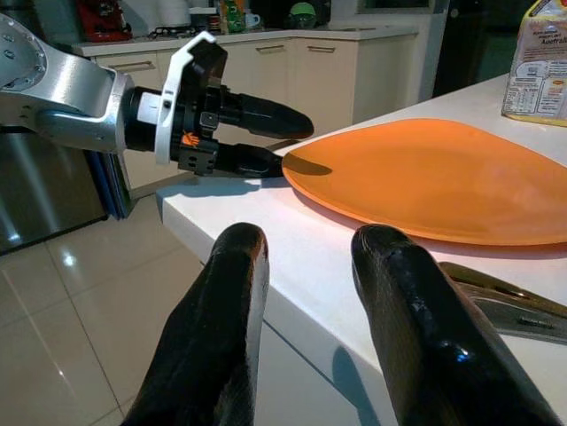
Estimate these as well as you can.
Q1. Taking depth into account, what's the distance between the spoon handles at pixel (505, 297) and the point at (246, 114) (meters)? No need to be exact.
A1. About 0.19 meters

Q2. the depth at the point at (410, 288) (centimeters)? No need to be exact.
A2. About 7 centimeters

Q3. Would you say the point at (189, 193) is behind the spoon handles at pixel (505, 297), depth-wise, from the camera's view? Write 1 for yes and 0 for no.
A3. 1

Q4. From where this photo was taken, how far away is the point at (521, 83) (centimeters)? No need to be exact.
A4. About 42 centimeters

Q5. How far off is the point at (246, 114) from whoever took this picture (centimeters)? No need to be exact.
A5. About 24 centimeters

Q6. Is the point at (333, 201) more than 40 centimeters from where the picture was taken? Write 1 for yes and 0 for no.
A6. 0

